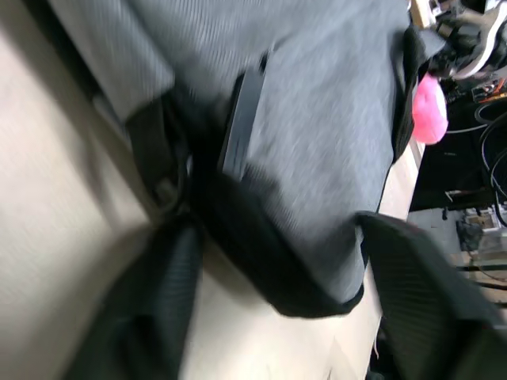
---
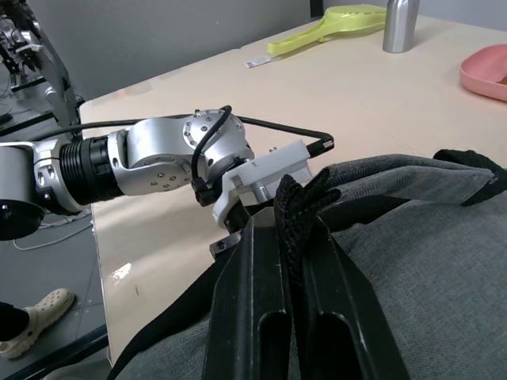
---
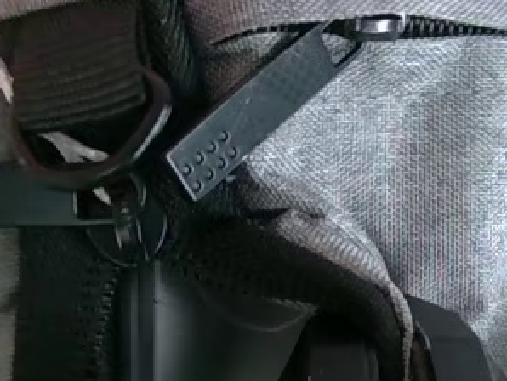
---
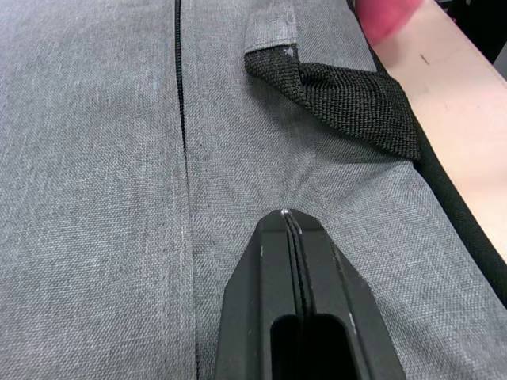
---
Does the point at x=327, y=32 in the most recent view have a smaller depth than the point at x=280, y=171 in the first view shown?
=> No
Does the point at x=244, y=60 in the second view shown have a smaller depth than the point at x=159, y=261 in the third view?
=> No
